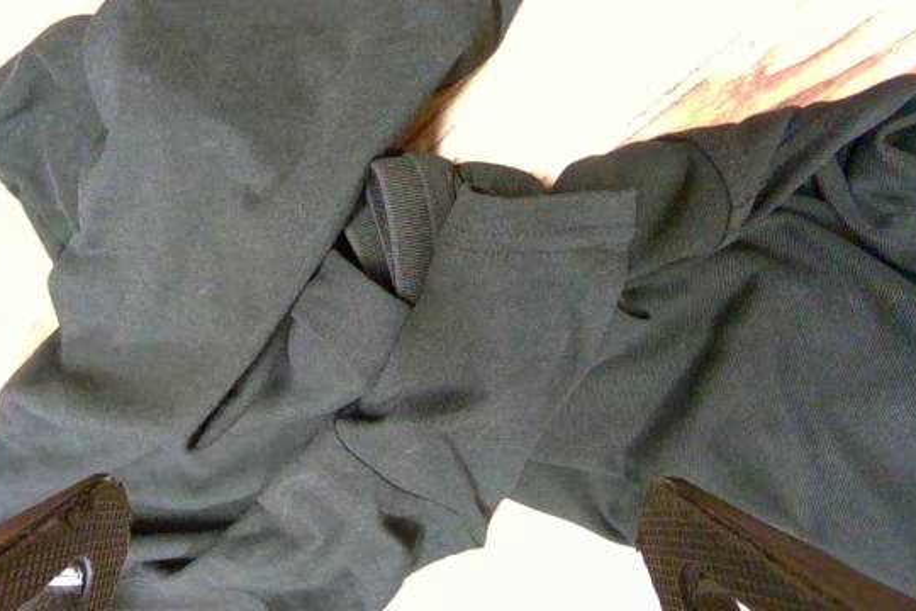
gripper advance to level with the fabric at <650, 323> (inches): 4.9
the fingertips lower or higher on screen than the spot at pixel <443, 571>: higher
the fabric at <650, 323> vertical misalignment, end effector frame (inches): down 1.1
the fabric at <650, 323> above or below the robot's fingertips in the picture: above
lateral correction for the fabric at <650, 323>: right
